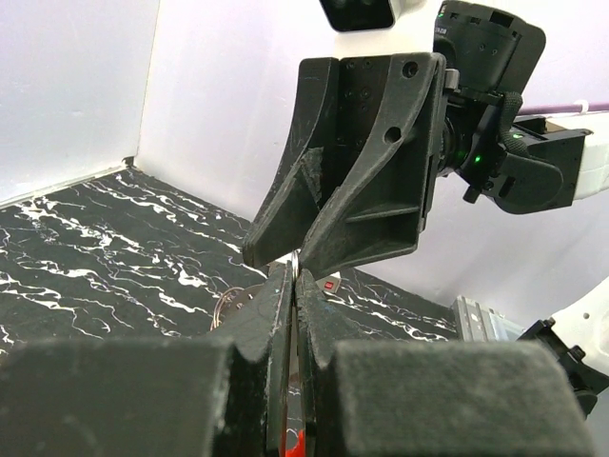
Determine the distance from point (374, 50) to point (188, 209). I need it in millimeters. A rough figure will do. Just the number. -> 556
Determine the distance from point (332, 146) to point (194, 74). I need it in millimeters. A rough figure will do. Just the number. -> 610
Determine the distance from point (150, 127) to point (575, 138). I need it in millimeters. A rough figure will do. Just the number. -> 756
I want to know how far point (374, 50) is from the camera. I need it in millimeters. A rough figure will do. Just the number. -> 203
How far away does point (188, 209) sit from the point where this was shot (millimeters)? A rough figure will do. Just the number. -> 699
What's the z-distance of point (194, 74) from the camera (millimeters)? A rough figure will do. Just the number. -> 722
